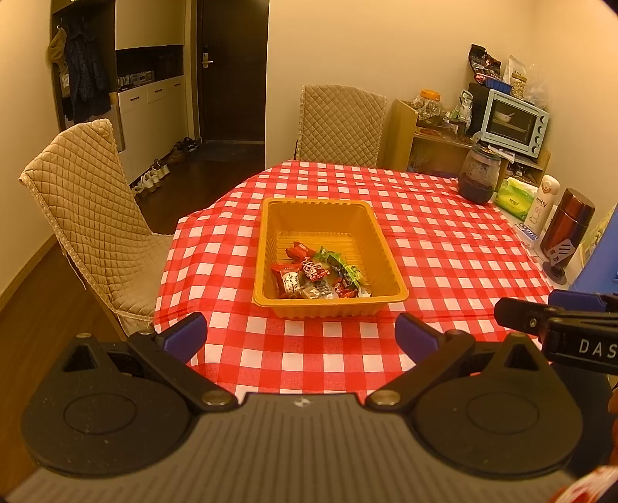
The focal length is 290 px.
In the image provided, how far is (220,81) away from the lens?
9.405 feet

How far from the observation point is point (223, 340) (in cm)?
38.5

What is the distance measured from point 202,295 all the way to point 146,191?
218.9 centimetres

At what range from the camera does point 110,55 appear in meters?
1.48

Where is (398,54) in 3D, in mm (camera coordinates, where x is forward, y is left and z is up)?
(1298, -551, 1066)

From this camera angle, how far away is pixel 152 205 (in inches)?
83.22

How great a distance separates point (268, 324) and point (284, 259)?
0.15 metres

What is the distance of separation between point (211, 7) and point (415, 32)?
8.177 ft

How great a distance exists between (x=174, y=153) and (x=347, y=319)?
115.32 inches

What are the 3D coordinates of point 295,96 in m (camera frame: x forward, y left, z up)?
(1.511, 0.031, 0.847)

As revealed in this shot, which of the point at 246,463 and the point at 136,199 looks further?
the point at 136,199

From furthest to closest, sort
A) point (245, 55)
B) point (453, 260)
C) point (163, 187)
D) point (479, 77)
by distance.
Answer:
point (245, 55) > point (163, 187) > point (479, 77) > point (453, 260)

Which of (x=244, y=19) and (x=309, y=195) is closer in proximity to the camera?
(x=309, y=195)

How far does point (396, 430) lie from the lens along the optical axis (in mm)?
48

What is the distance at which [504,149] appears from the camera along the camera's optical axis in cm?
124.7

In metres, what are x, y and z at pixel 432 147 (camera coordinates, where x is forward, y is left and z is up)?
(1.566, -0.806, 0.592)

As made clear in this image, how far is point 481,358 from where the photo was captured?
7.6cm

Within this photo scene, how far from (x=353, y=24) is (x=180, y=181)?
1947mm

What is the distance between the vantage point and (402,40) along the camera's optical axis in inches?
48.97

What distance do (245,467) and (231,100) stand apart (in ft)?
11.48

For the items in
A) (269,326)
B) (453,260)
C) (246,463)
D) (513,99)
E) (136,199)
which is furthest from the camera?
(136,199)

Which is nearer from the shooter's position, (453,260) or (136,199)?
(453,260)

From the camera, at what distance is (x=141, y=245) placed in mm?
1030
